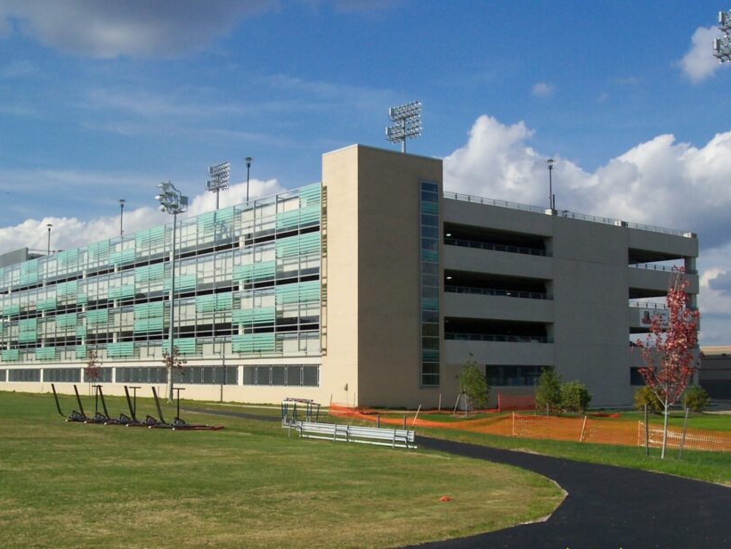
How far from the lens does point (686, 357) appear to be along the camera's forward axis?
3161 centimetres

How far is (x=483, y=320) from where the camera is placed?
75.8m

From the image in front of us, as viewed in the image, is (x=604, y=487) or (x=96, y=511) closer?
(x=96, y=511)

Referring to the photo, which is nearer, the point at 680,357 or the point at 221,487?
the point at 221,487

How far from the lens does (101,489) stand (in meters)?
19.1

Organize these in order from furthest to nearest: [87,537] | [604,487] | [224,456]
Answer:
[224,456] > [604,487] > [87,537]

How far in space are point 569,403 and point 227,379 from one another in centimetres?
3016

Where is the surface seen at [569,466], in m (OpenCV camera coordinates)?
(6.58, 6.20, 28.75)

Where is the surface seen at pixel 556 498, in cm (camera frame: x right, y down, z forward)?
(452, 529, 2101)

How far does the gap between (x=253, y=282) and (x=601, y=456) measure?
48.3 m

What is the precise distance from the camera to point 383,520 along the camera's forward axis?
1690cm

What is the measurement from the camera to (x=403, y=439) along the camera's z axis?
34.0 m

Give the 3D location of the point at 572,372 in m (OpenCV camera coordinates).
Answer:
(18.33, 8.66, 79.06)

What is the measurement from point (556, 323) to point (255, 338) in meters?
26.4

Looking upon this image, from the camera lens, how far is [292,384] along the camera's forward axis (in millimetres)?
70267

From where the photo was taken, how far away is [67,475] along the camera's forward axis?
21131 millimetres

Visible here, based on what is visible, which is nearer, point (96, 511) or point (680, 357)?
point (96, 511)

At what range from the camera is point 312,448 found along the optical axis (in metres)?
32.1

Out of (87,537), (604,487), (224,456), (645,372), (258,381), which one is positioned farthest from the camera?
(258,381)

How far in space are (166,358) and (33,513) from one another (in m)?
64.0

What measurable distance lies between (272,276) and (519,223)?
21.6 meters

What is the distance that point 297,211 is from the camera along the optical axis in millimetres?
71780

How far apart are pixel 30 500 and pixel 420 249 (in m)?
54.0
